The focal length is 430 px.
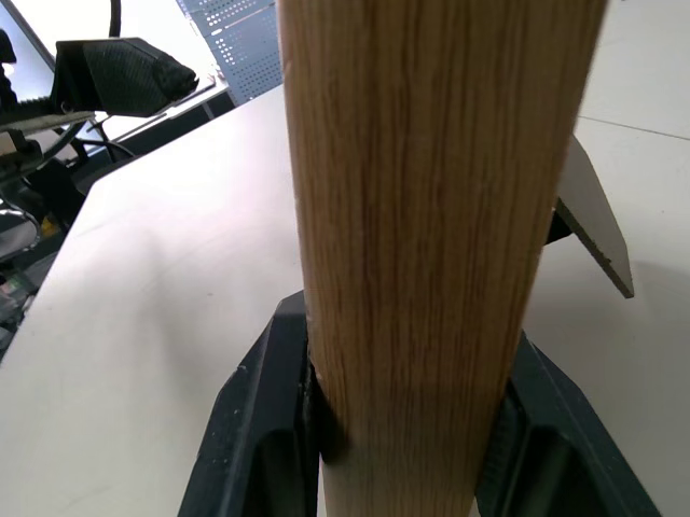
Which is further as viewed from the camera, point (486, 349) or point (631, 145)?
point (631, 145)

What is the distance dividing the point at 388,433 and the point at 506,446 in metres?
0.017

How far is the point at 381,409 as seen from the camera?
6.1cm

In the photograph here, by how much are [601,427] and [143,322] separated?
26.9 cm

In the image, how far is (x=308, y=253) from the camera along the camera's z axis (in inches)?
2.13

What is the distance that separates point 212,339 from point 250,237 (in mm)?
98

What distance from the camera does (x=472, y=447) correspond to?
65 mm

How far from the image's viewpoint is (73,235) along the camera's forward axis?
0.492 metres

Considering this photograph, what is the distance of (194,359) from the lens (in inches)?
8.75

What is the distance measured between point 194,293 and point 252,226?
0.071m

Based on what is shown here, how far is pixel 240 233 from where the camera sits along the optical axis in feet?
1.046

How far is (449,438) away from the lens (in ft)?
0.209

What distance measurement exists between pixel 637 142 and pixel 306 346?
23.7 centimetres

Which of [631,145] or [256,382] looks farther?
[631,145]

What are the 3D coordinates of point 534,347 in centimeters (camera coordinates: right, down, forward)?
(3.2, 1.5, 7.1)

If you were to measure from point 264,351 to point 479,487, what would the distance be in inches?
1.68

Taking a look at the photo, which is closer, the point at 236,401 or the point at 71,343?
the point at 236,401

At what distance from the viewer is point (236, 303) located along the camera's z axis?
24.7cm

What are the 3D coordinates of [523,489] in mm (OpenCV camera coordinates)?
(26, 33, 60)

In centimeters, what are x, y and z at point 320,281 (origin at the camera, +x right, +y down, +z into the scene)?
(-0.2, 0.3, 5.4)

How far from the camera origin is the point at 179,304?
10.68 inches
